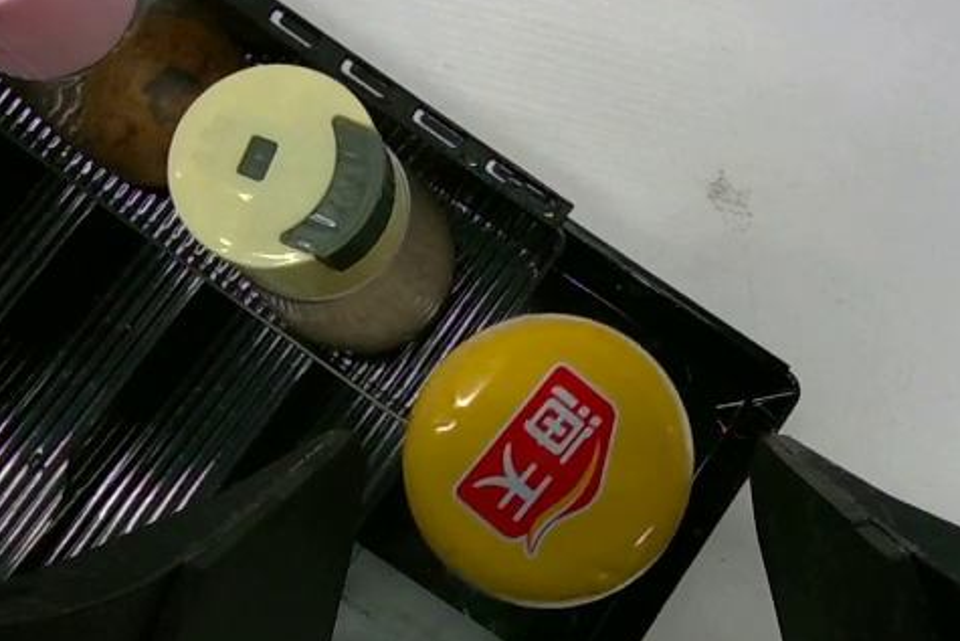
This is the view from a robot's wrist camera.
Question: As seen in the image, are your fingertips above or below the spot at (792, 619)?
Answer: above

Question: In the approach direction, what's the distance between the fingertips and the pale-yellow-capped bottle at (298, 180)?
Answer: around 55 mm

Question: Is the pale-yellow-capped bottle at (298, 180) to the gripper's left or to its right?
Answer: left

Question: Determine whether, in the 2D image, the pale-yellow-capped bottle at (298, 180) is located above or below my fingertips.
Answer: above

